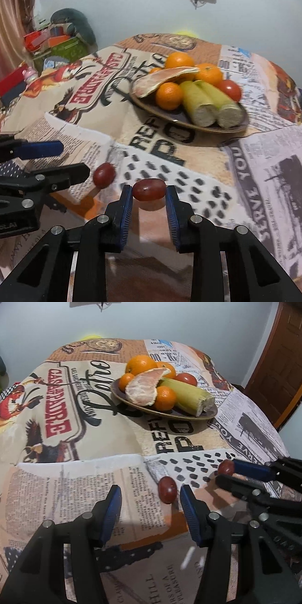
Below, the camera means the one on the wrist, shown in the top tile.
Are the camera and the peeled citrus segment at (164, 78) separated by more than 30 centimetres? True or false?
false
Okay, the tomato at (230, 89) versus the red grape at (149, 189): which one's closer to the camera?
the red grape
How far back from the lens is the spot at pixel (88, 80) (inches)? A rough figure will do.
11 inches
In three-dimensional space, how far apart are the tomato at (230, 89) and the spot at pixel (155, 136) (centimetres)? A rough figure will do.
15 centimetres
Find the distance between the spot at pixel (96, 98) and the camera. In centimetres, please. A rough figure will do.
24 centimetres
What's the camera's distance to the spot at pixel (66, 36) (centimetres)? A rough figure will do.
97 centimetres
